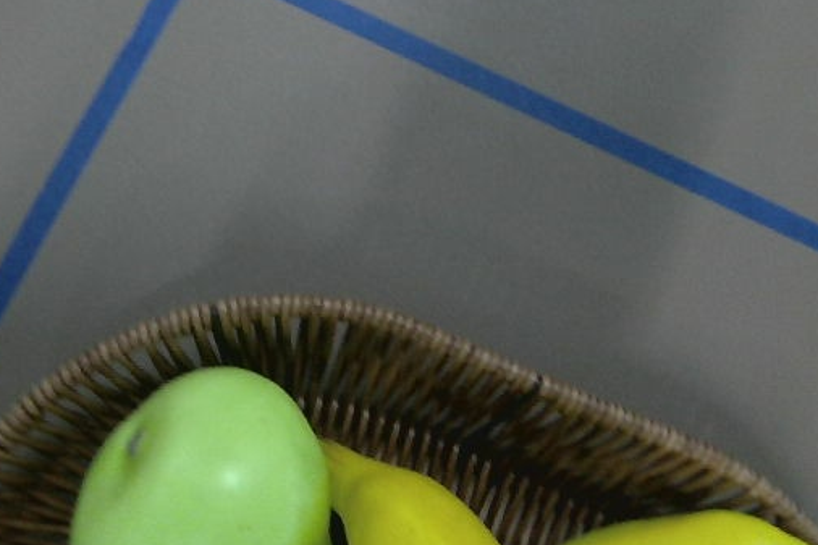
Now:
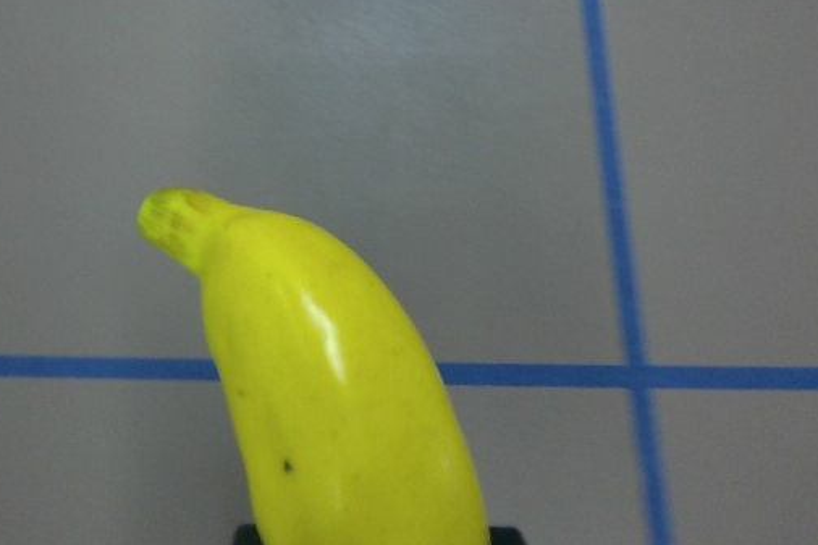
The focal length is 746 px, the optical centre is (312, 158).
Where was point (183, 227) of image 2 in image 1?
moved
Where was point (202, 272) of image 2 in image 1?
moved
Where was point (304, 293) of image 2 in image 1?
moved
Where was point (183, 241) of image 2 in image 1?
moved
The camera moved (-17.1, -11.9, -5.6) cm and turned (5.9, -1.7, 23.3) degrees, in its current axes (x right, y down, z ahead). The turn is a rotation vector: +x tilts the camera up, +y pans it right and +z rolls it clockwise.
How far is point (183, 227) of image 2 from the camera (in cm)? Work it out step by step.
In image 1: it moved, so can't triangulate
Depth ≈ 17.4 cm
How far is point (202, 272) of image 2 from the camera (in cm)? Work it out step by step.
In image 1: it moved, so can't triangulate
Depth ≈ 16.1 cm
